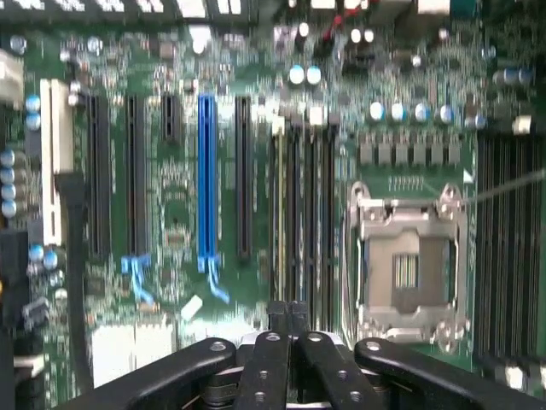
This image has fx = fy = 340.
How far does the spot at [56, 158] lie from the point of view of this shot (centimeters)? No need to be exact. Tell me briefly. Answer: Approximately 18 cm.
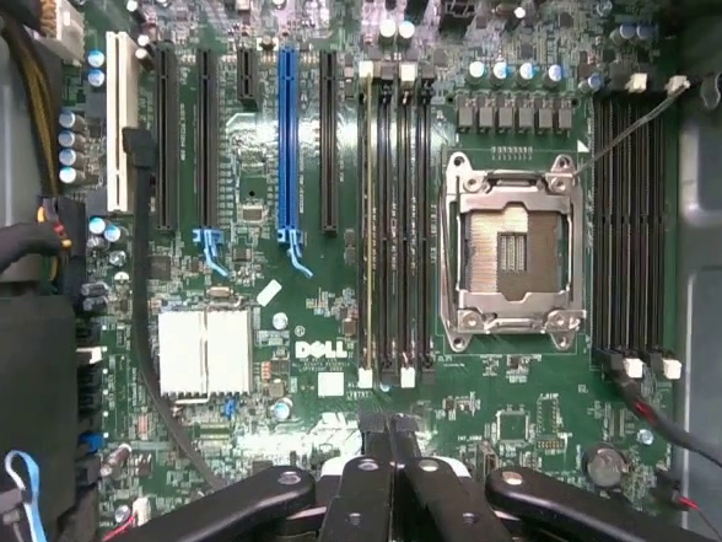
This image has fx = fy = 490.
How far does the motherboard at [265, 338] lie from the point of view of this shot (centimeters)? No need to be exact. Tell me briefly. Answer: Approximately 25 cm.
